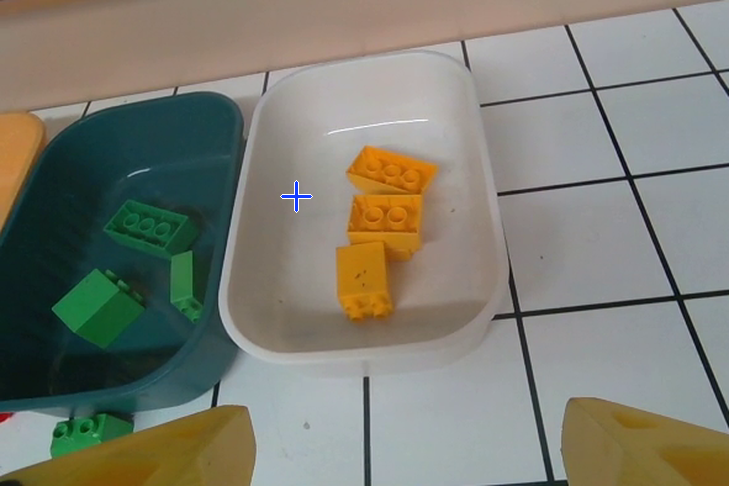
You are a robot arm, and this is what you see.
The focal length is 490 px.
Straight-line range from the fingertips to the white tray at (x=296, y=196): 314 mm.
